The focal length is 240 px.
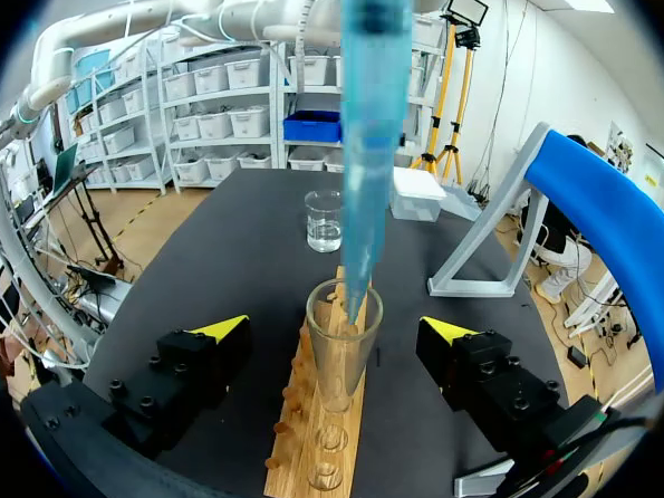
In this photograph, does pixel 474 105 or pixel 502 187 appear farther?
pixel 474 105

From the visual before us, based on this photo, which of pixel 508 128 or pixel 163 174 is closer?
pixel 508 128

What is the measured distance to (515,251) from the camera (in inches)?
63.56

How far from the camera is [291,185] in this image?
559 millimetres

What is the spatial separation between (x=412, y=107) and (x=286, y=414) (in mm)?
2297

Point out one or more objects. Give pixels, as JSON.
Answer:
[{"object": "clear test tube", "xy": [345, 344]}]

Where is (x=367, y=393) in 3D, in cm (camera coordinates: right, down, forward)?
(3.7, 15.5, 21.6)

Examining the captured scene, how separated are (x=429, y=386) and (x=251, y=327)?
22.4 centimetres

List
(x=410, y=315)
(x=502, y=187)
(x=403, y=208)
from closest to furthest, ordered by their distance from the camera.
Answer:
(x=502, y=187), (x=410, y=315), (x=403, y=208)

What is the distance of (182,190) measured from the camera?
2.113 meters

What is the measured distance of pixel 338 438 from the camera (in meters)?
0.120

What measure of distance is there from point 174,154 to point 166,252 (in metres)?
2.332

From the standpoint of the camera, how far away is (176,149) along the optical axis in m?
1.945

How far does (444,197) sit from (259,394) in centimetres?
45.6

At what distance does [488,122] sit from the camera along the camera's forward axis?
5.653 feet

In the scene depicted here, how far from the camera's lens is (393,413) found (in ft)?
0.648

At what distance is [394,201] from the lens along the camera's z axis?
0.469 meters

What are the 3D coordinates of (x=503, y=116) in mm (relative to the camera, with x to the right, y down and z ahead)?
(1766, -1333, 1644)
